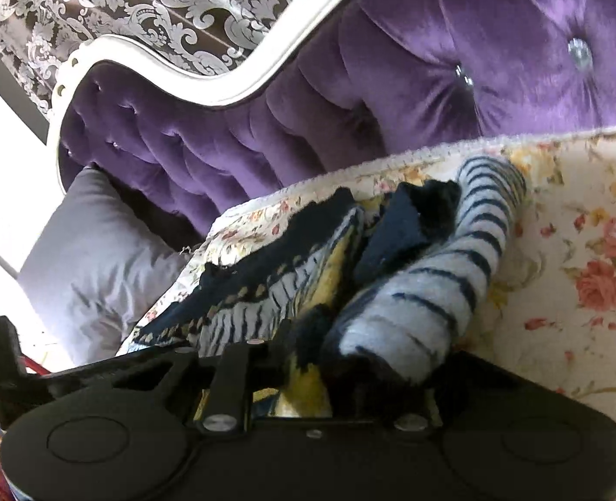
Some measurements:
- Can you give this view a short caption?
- Gripper at a striped garment on a sofa
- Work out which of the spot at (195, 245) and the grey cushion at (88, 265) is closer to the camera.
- the grey cushion at (88, 265)
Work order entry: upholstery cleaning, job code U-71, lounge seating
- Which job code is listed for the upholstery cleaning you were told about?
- The job code listed for the upholstery cleaning is U-71.
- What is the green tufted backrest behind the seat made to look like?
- It's purple, not green, and looks like velvet.
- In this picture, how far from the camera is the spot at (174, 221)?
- 0.619 metres
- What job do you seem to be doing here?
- I seem to be picking up or handling a striped piece of clothing lying on the floral cover.
